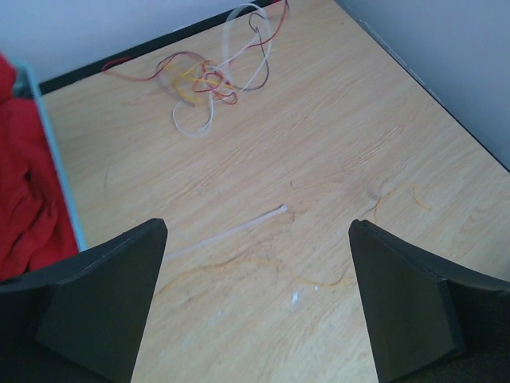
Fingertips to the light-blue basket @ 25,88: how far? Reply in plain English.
It measures 15 inches.
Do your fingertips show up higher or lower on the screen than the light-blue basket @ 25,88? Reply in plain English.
In the image, the fingertips appear lower than the light-blue basket @ 25,88.
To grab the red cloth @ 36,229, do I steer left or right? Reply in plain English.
Left, I think.
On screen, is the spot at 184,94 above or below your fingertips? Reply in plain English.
The spot at 184,94 appears above the fingertips in the 2D image.
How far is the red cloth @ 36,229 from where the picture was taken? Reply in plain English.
Around 13 inches.
